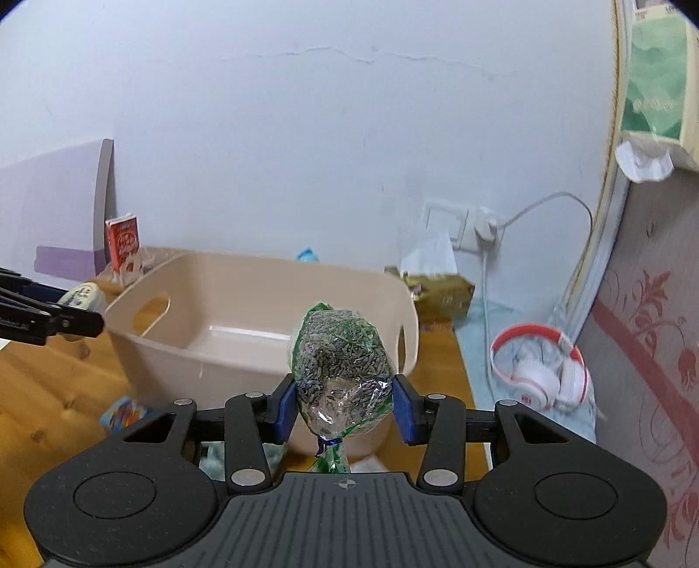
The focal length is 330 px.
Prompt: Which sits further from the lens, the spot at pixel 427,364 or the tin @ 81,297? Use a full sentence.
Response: Of the two, the tin @ 81,297 and the spot at pixel 427,364, the farther is the spot at pixel 427,364.

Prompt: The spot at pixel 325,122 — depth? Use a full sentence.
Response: The image puts the spot at pixel 325,122 at a depth of 55cm.

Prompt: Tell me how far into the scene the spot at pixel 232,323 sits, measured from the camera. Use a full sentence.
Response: From where the picture was taken, the spot at pixel 232,323 is about 44cm away.

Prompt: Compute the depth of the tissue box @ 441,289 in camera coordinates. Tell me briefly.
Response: The tissue box @ 441,289 lies at roughly 50cm from the camera.

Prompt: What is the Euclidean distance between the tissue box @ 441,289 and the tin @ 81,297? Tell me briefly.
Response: The tissue box @ 441,289 and the tin @ 81,297 are 47cm apart.

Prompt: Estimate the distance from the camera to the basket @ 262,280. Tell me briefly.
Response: The camera sees the basket @ 262,280 at a depth of 41cm.

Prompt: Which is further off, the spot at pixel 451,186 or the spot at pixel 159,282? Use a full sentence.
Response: Depth comparison of the spot at pixel 451,186 and the spot at pixel 159,282: the farther is the spot at pixel 451,186.

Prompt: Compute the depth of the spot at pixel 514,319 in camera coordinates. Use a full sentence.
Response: The distance between the lens and the spot at pixel 514,319 is 65cm.

